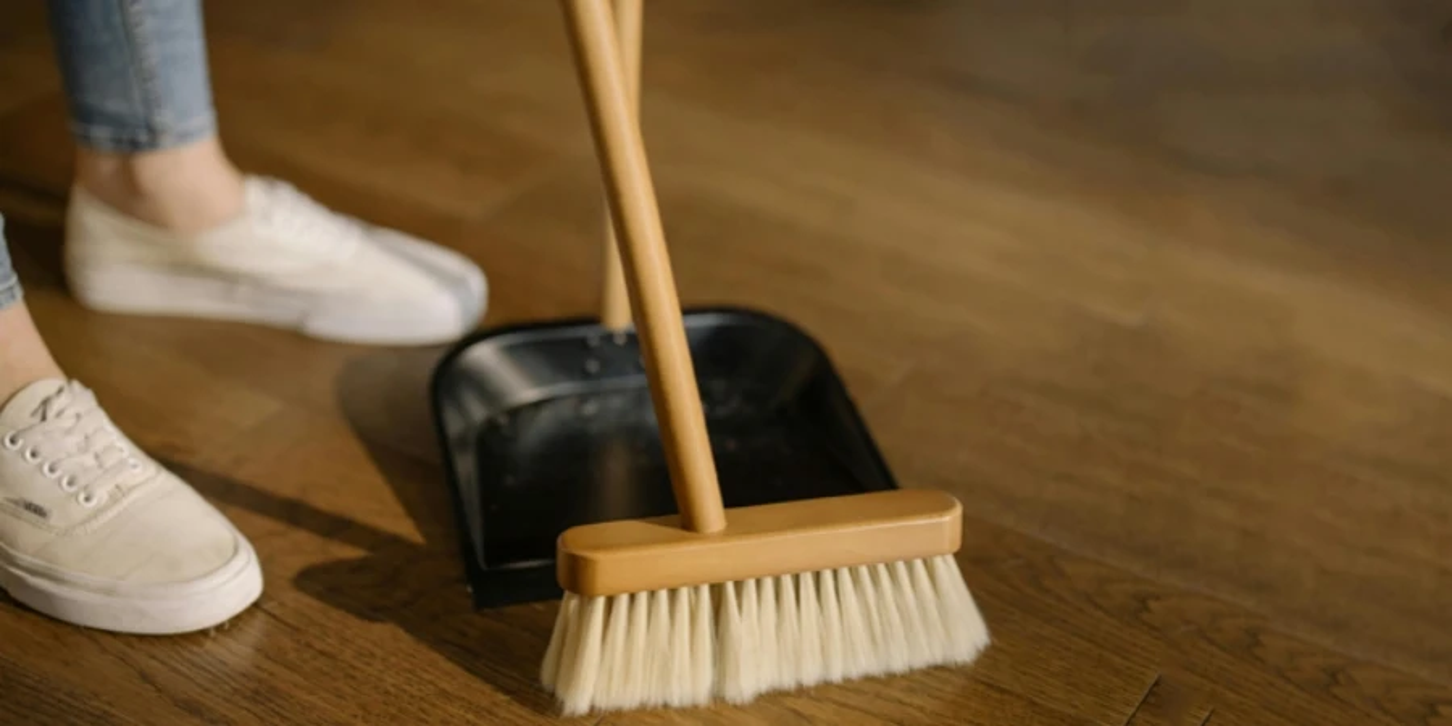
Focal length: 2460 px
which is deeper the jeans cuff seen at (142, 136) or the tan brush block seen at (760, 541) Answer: the jeans cuff
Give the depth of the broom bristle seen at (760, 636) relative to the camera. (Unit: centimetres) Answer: 126.6 cm
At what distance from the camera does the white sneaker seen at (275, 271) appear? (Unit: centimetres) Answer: 154.5 cm
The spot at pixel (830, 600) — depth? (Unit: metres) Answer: 1.266 m
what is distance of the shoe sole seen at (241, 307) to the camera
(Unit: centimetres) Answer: 155.8 cm
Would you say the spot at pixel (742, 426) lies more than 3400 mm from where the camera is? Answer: no
